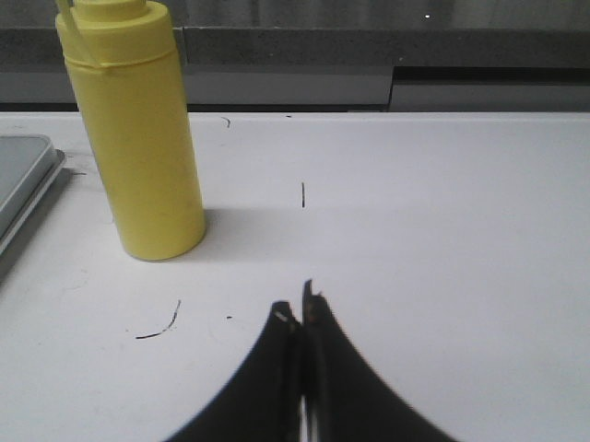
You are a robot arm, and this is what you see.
The bottle is how far from the camera? Round it. Say it as you would aloud.
Answer: twenty-seven centimetres
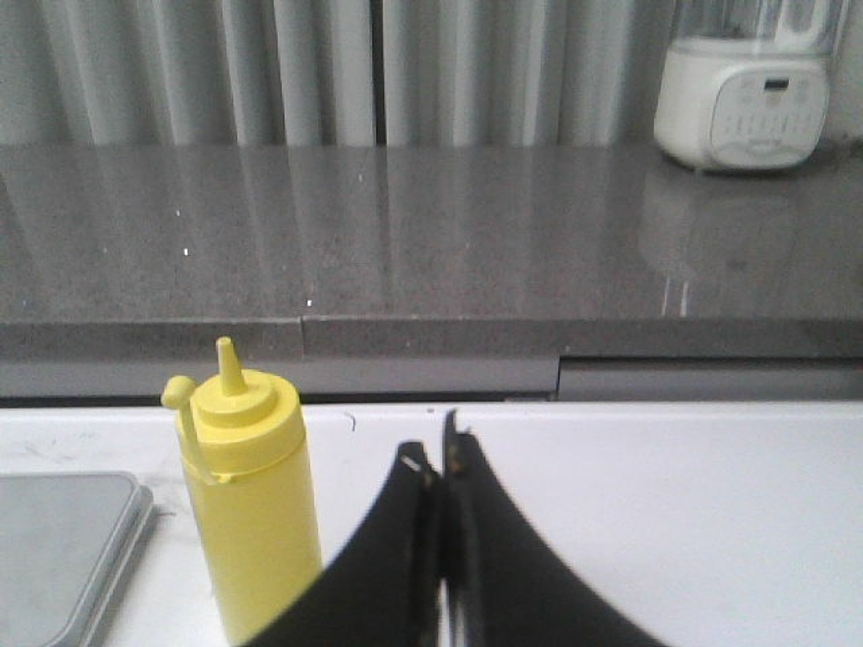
The seasoning bottle is how far from the camera? Round it. Say it as you would aloud.
Answer: thirty-three centimetres
